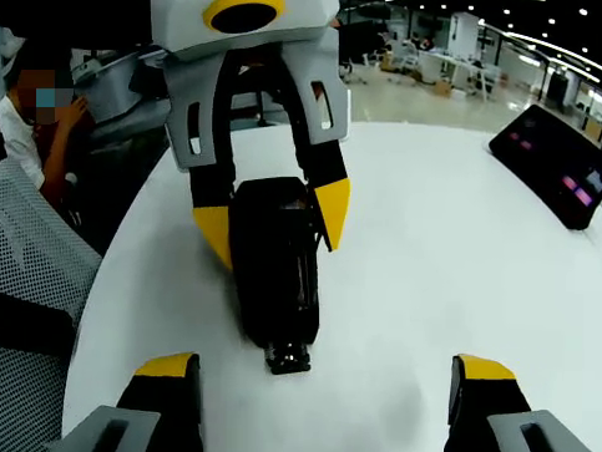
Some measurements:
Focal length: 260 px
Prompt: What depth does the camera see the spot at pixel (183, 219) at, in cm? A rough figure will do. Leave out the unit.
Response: 27

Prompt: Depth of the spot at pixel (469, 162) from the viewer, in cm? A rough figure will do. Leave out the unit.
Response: 32

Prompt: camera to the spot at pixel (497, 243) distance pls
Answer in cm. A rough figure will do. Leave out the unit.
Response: 20

